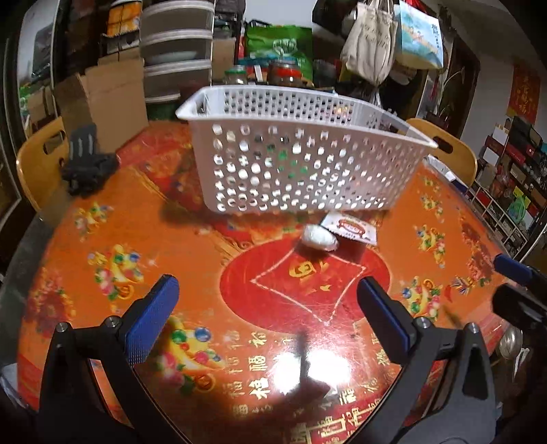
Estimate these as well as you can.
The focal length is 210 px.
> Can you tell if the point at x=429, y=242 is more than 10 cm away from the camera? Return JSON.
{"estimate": true}
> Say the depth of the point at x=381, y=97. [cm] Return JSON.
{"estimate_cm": 85.3}
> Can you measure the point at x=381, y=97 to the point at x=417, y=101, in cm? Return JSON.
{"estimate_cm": 135.8}
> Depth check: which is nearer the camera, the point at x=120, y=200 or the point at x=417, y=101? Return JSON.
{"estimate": "point at x=120, y=200"}
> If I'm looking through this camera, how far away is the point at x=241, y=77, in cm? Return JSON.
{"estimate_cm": 44.2}
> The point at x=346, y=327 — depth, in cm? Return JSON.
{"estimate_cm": 15.9}
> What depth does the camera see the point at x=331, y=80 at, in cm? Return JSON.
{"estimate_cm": 105.2}
